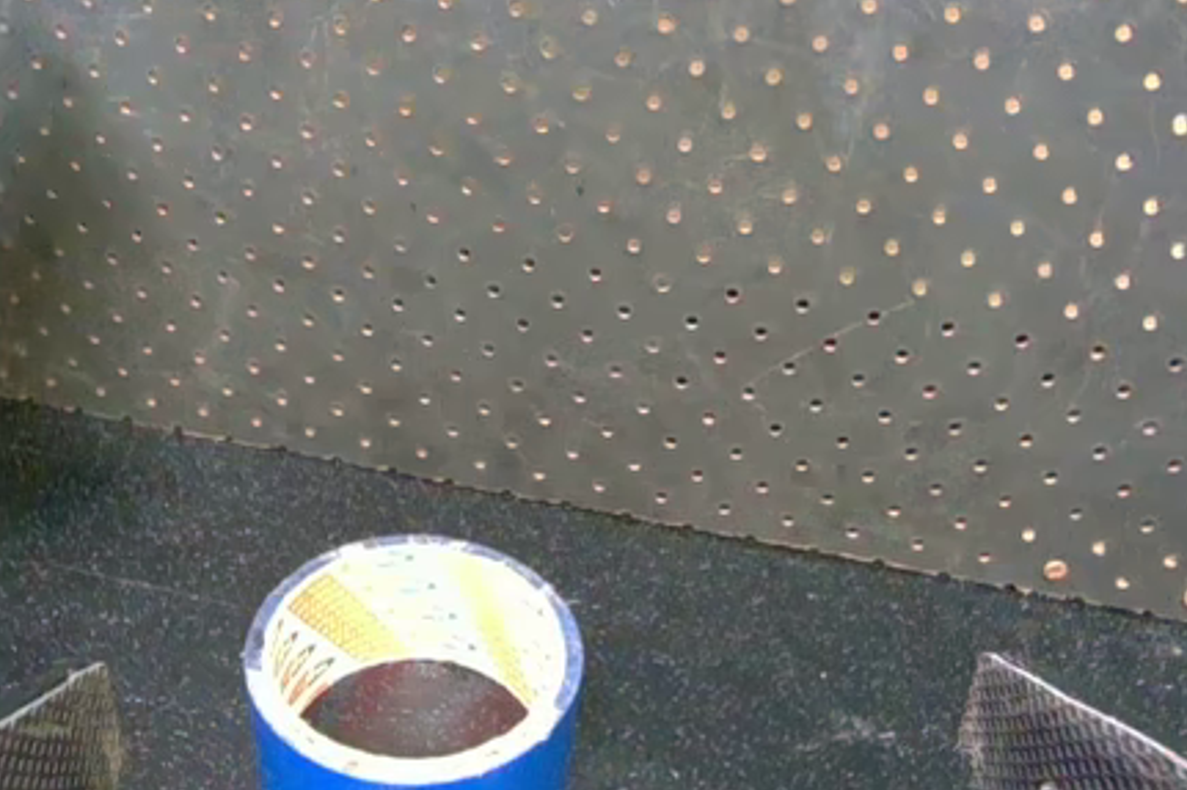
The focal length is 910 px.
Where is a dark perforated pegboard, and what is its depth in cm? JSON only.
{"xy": [882, 251], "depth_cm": 31.5}
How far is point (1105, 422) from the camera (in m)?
0.322
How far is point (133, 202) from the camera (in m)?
0.373
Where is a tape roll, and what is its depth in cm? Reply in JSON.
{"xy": [417, 650], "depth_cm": 30.0}
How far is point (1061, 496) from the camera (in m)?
0.337
